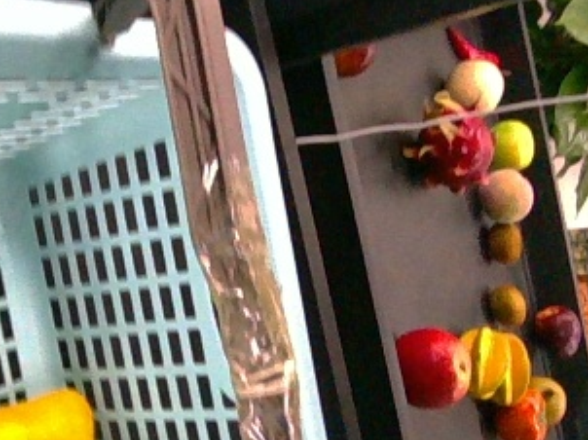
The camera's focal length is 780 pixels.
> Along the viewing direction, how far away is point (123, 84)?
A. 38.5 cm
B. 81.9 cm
A
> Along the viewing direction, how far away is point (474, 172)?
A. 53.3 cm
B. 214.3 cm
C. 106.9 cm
C
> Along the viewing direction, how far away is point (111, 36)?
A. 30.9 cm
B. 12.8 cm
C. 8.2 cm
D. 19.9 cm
A
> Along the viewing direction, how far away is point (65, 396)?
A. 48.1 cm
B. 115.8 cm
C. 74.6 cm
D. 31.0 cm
A
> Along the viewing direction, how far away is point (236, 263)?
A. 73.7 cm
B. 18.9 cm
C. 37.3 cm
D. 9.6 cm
B
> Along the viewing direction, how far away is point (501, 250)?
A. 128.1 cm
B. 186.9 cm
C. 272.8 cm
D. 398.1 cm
A
